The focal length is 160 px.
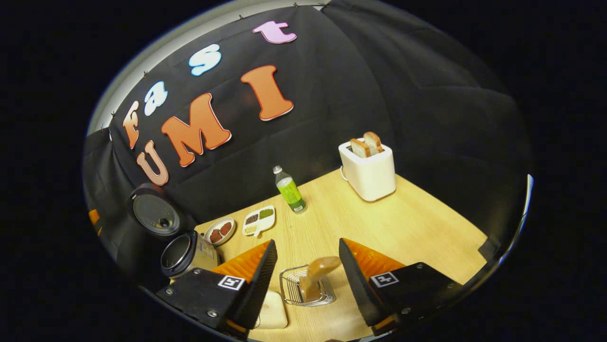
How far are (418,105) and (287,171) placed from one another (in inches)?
29.63

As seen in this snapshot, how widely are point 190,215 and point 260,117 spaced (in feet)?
2.904

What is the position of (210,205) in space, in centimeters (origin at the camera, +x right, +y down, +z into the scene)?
(-57.0, 21.1, 76.5)

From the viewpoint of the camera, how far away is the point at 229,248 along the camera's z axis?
18.80 inches

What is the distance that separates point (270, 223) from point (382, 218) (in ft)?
1.288

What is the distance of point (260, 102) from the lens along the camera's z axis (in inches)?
23.52

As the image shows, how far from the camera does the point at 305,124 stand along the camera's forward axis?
678 mm

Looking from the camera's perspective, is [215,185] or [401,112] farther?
[215,185]

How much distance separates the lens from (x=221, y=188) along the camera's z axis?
2.405ft

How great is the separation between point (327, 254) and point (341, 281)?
100 mm

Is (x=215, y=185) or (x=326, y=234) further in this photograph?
(x=215, y=185)

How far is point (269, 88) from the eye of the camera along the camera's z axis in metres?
0.575

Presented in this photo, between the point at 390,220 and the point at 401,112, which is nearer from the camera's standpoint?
the point at 390,220

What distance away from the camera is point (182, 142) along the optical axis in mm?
574

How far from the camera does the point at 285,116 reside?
648 mm

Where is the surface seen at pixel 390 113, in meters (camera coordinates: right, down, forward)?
(0.455, -0.369, 0.662)

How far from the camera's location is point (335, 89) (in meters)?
0.615
